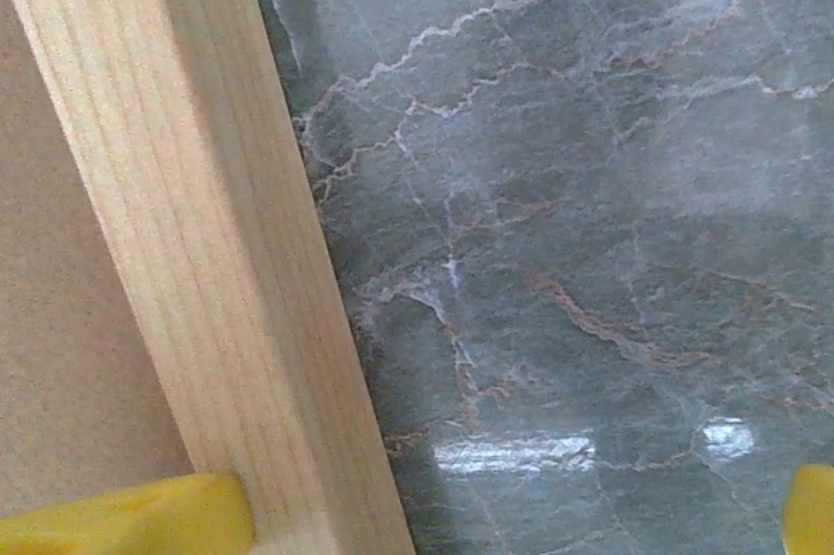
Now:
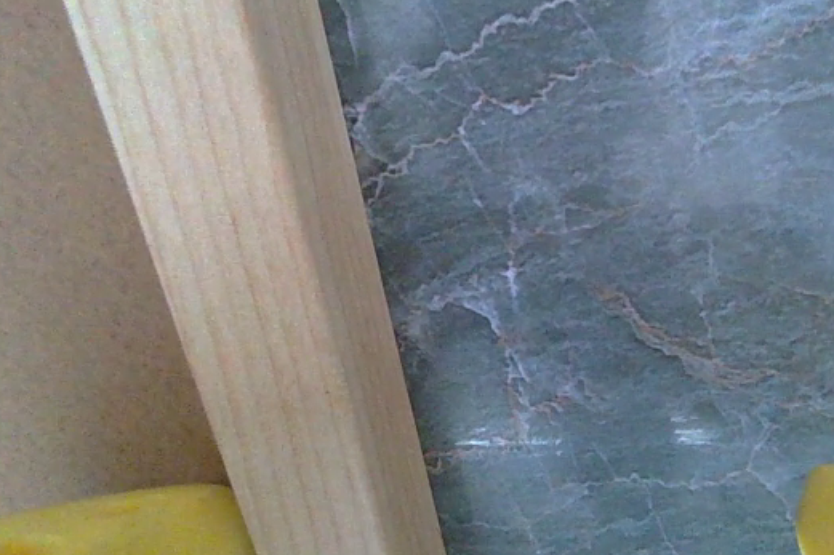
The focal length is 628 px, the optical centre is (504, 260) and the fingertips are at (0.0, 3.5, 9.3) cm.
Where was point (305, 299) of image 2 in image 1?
[242, 286]
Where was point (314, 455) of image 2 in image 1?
[259, 427]
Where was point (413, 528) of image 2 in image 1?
[367, 506]
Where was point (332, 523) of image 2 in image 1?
[279, 492]
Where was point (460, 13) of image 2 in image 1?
[389, 28]
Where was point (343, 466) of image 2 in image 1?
[284, 437]
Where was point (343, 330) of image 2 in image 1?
[282, 314]
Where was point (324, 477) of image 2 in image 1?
[269, 448]
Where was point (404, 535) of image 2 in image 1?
[354, 510]
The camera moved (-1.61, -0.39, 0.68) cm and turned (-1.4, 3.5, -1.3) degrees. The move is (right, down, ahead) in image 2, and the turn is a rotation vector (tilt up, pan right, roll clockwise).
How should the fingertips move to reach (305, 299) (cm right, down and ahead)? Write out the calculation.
In image 1: (242, 286)
Lens distortion: small
With the camera's turn undone = (242, 286) rotated by (1.4, -3.5, 1.3) degrees = (196, 265)
Parallax in x = 196 − 305 = -109 px
Pixels from centre = 196 − 504 = -308 px
Depth = (focal length × move right − pixels from centre × move ahead) ÷ parallax = (628 × (-1.61) − (-308) × 0.68) ÷ (-109) = (-1011.08 − (-209.44)) ÷ (-109) = -801.64 ÷ (-109) = 7.4 cm
Right of the camera = (x − centre x) × depth ÷ focal length = (305 − 504) × 7.4 ÷ 628 = -2.3 cm
Down from the camera = (y − centre y) × depth ÷ focal length = (299 − 260) × 7.4 ÷ 628 = 0.5 cm
From the fingertips = (right, down, depth) − fingertips = (-2.3, 0.5, 7.4) − (0.0, 3.5, 9.3) = (-2.3, -3.0, -1.9) cm
Would closing now pinch that exact spot? no
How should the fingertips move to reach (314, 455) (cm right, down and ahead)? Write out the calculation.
In image 1: (259, 427)
Lens distortion: small
With the camera's turn undone = (259, 427) rotated by (1.4, -3.5, 1.3) degrees = (212, 409)
Parallax in x = 212 − 314 = -102 px
Pixels from centre = 212 − 504 = -292 px
Depth = (focal length × move right − pixels from centre × move ahead) ÷ parallax = (628 × (-1.61) − (-292) × 0.68) ÷ (-102) = (-1011.08 − (-198.56)) ÷ (-102) = -812.52 ÷ (-102) = 8.0 cm
Right of the camera = (x − centre x) × depth ÷ focal length = (314 − 504) × 8.0 ÷ 628 = -2.4 cm
Down from the camera = (y − centre y) × depth ÷ focal length = (455 − 260) × 8.0 ÷ 628 = 2.5 cm
From the fingertips = (right, down, depth) − fingertips = (-2.4, 2.5, 8.0) − (0.0, 3.5, 9.3) = (-2.4, -1.0, -1.3) cm
Would closing now pinch that exact spot? maybe
